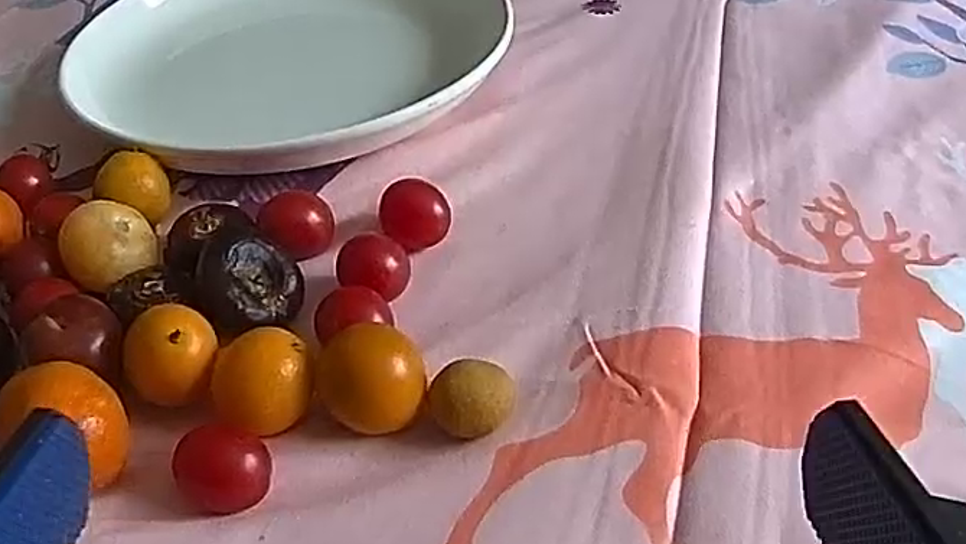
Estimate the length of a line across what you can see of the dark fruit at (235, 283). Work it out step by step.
True size ≈ 4.4 cm
Endpoints: (190, 293), (301, 270)
Size in the image = √((301 - 190)² + (293 - 270)²) = 113 px
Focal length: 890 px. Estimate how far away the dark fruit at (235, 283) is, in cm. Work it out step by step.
Depth = focal length × true size / size in the image = 890 × 4.4 / 113 = 34.7 cm
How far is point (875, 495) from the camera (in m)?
0.088
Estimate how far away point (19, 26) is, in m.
0.595
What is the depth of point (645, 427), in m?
0.288
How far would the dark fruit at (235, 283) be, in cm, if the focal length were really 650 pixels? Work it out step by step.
Depth = focal length × true size / size in the image = 650 × 4.4 / 113 = 25.3 cm
